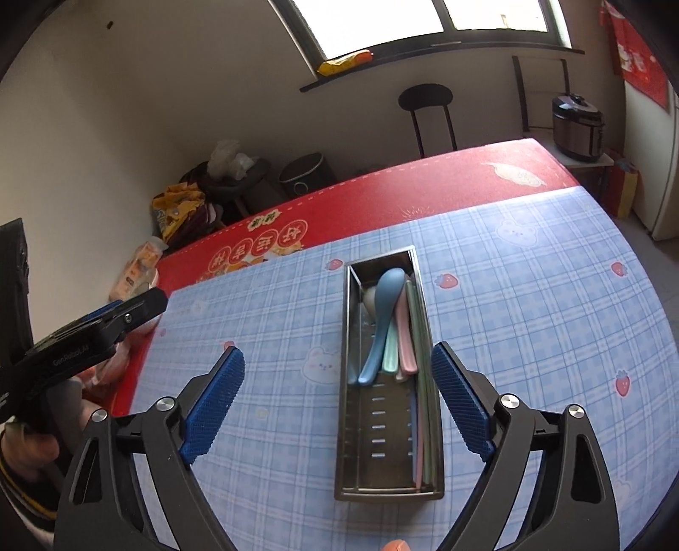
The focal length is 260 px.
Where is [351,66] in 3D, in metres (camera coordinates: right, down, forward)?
(0.069, -0.927, 0.848)

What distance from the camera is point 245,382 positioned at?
0.35m

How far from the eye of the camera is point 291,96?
0.98m

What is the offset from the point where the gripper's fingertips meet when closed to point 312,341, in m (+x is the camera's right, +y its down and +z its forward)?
(-0.031, 0.044, 0.217)

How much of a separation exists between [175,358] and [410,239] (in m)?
0.50

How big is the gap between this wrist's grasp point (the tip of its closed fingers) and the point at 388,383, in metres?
0.17

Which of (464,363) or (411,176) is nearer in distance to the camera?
(464,363)

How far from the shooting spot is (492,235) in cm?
32.3

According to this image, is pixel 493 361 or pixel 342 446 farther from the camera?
pixel 493 361

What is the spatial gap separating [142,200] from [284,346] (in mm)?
1105

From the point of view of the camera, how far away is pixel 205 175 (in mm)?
1080

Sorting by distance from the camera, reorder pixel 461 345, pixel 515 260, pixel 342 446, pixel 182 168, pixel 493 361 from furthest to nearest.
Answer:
pixel 182 168, pixel 515 260, pixel 461 345, pixel 493 361, pixel 342 446

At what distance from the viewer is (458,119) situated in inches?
38.50

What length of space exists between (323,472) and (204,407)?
226 millimetres

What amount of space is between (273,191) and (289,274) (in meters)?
1.04

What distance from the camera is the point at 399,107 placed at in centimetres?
98.1

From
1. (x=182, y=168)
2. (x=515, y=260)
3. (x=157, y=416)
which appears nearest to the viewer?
(x=157, y=416)

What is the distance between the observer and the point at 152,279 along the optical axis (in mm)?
685

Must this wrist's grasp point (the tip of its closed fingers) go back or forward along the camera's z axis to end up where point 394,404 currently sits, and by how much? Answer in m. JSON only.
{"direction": "forward", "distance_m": 0.121}

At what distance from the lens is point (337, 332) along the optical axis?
13.35 inches

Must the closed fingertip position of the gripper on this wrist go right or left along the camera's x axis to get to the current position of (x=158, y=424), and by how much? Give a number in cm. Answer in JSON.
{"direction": "left", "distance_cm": 5.5}

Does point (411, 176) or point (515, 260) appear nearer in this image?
point (515, 260)

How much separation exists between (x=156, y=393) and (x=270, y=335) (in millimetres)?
308

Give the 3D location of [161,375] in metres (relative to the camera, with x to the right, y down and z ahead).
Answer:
(-0.362, 0.197, 0.436)

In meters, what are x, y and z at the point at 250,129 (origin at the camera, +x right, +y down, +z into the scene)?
(-0.426, -0.766, 1.106)

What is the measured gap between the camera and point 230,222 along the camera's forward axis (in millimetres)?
1155

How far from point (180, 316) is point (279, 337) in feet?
1.05
